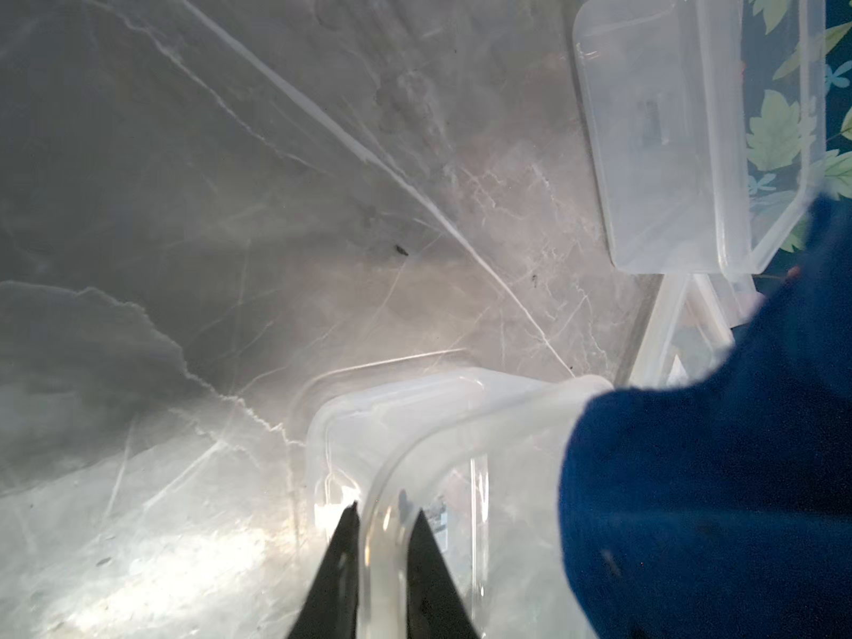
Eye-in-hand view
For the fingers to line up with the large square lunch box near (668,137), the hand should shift 15.0 cm right.
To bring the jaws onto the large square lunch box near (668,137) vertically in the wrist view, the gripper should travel 8.5 cm up.
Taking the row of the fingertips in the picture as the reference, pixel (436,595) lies below it.
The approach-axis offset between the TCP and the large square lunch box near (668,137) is 14.9 cm.
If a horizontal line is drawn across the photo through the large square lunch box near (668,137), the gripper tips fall below it.
